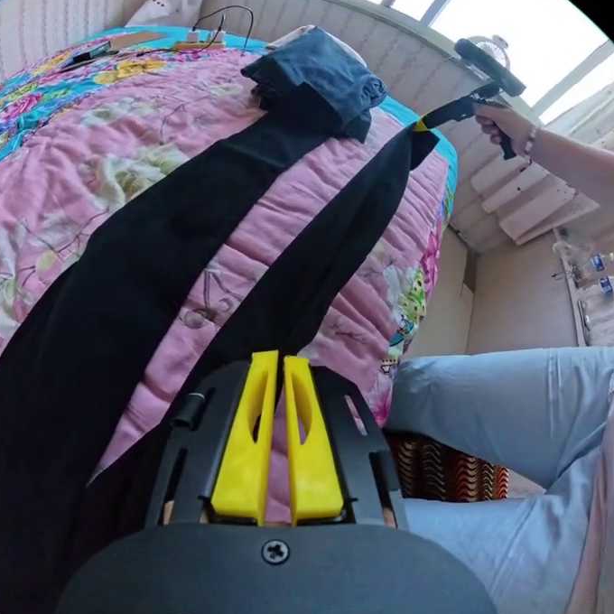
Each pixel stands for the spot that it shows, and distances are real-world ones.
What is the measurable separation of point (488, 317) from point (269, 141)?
5.628ft

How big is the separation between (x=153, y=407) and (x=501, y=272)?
2.157 metres

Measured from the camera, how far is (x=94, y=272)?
0.850 feet

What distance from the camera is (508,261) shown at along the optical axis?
62.04 inches

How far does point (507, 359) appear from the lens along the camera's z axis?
0.355m

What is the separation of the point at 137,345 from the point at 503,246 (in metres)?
2.344

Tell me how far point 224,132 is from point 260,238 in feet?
0.989

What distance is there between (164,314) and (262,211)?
22.3cm

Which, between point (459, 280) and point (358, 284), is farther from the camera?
point (459, 280)

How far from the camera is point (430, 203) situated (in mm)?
622

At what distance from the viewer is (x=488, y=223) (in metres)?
1.638

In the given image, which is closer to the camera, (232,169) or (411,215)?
(232,169)

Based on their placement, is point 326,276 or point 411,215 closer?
point 326,276

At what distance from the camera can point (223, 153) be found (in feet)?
1.393

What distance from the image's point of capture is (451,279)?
1664mm

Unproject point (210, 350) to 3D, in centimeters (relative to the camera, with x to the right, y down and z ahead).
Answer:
(-11.5, 5.0, 28.5)

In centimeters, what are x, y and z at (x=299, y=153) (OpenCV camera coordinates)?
(-1.1, -32.2, 48.9)

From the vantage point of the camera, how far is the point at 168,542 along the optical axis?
3.5 cm

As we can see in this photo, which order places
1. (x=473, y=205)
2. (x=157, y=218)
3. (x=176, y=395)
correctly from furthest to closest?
(x=473, y=205) > (x=157, y=218) > (x=176, y=395)

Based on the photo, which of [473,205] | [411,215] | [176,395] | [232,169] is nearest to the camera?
[176,395]

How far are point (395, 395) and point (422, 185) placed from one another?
0.560 m

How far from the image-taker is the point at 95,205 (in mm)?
315

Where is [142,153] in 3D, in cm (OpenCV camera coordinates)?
(-30.0, -30.9, 37.8)
